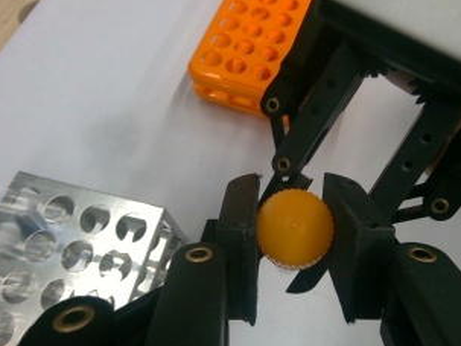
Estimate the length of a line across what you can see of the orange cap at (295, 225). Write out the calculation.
Physical span ≈ 2.2 cm
Edge pixels: (295, 188), (295, 269)
Span in the image = 269 − 188 = 81 px
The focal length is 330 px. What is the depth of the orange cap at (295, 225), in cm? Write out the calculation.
Depth = focal length × physical span ÷ span in the image = 330 × 2.2 ÷ 81 = 9.0 cm
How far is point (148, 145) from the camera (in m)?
0.304
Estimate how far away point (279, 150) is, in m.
0.139
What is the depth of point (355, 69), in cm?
12.3
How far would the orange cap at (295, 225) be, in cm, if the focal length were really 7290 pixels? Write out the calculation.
Depth = focal length × physical span ÷ span in the image = 7290 × 2.2 ÷ 81 = 198.0 cm
